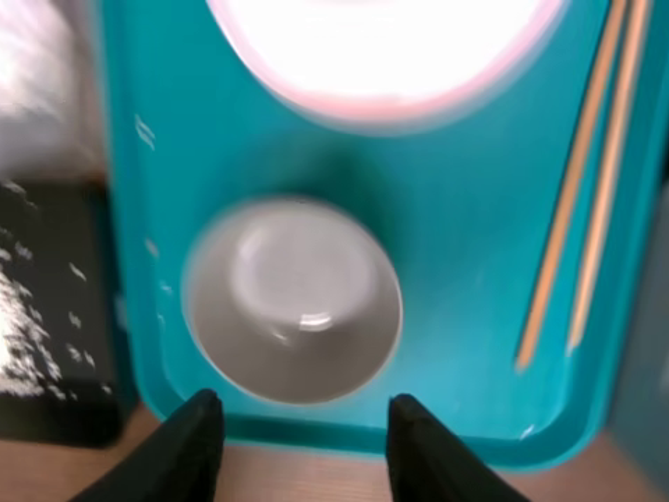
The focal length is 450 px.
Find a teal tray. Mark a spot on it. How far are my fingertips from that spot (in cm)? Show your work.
Where the fingertips would meet: pixel (302, 412), depth ≈ 9.5 cm
Teal tray: pixel (449, 188), depth ≈ 25.8 cm
Forward = object depth − fingertip depth = 25.8 − 9.5 = 16.3 cm
Right of the fingertips ≈ 8.2 cm
Down from the fingertips ≈ -7.0 cm
Straight-line distance = √(forward² + right² + down²) = √(16.3² + 8.2² + (-7.0)²) = 19.5 cm
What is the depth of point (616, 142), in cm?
23.3
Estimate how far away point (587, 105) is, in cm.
23.4
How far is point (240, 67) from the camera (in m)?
0.258
